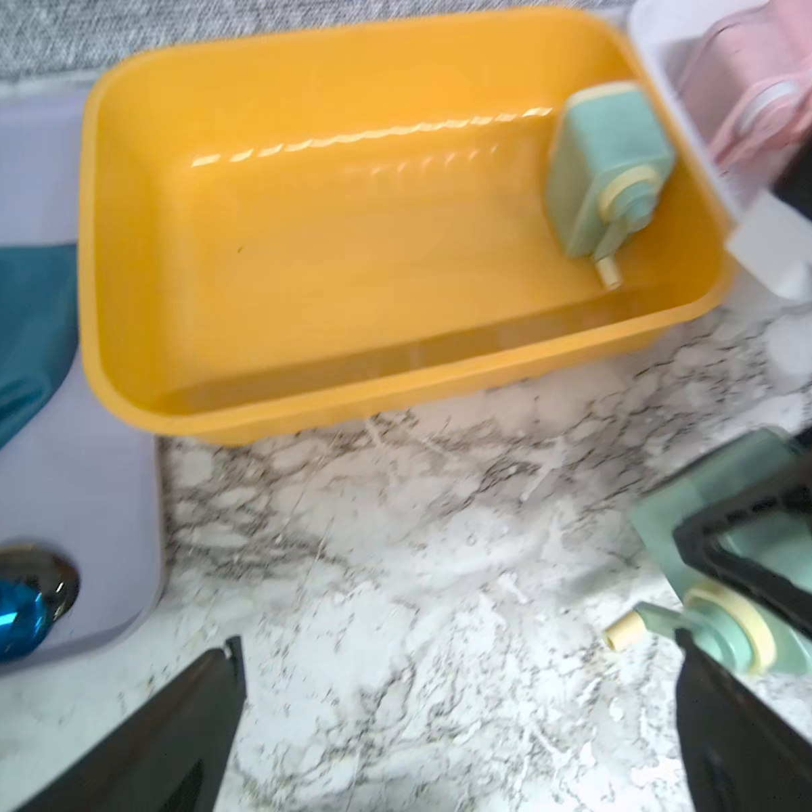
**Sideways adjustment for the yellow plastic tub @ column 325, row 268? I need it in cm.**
left 8.2

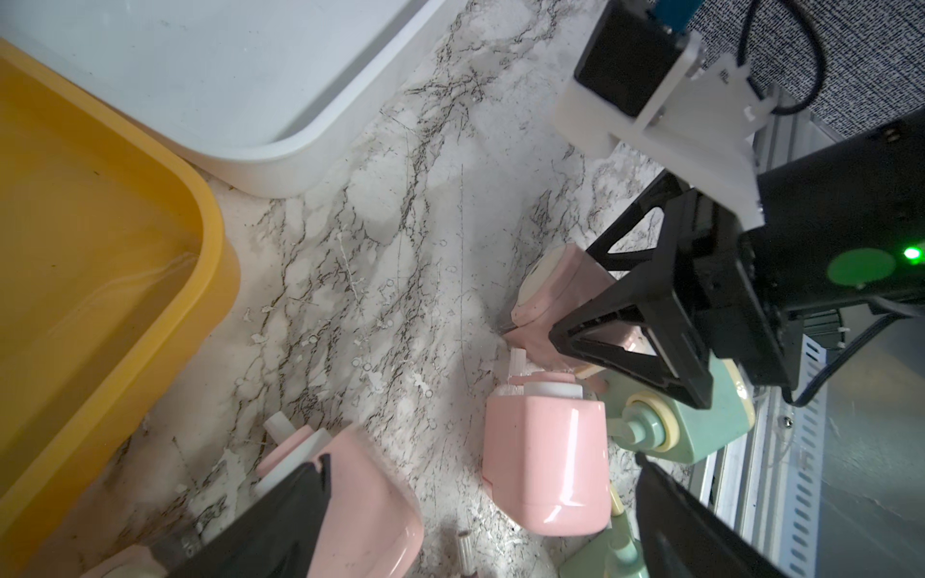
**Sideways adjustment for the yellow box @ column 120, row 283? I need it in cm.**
left 21.1

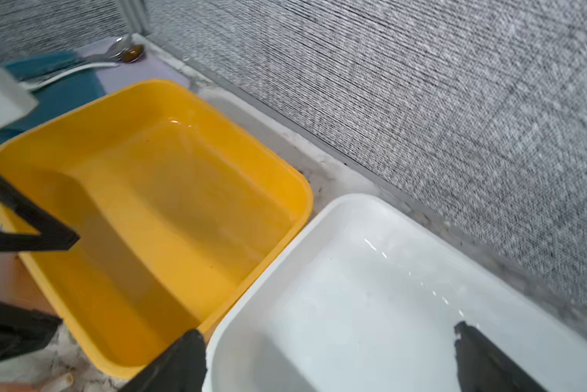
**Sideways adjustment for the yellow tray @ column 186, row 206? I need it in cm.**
left 21.0

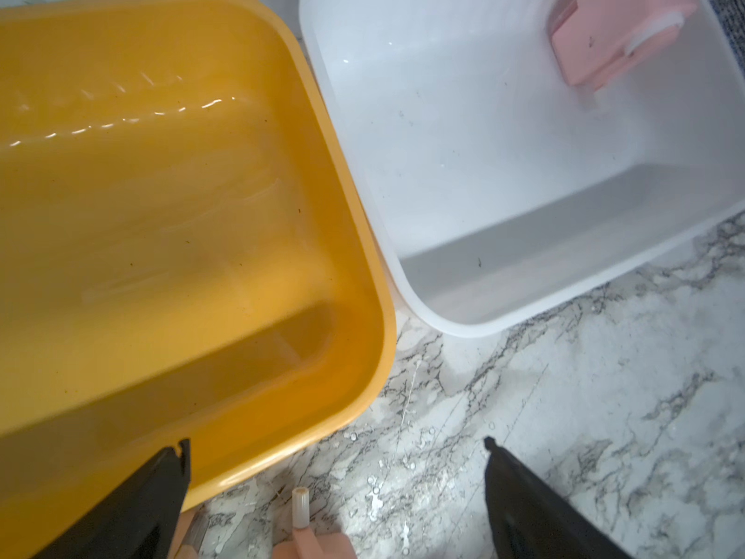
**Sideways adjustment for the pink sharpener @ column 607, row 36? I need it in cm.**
right 23.0

